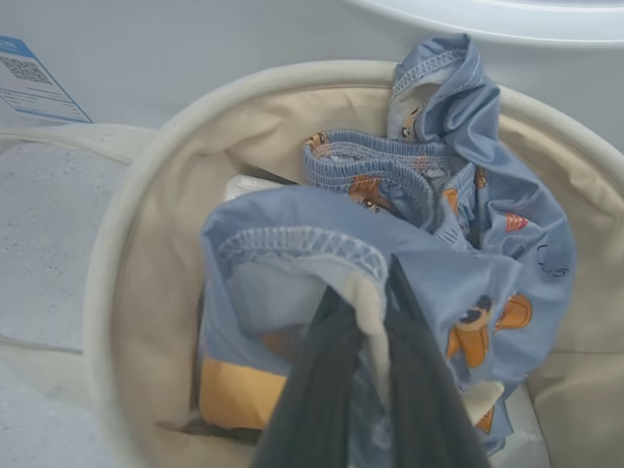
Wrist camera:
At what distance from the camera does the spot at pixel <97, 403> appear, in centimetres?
15.6 cm
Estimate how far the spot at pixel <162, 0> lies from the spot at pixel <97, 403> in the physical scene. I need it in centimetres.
19.0 cm
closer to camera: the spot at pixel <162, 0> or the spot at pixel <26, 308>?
the spot at pixel <162, 0>
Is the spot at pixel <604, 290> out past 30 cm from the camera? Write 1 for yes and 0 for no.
0
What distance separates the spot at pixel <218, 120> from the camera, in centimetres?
20.4 cm
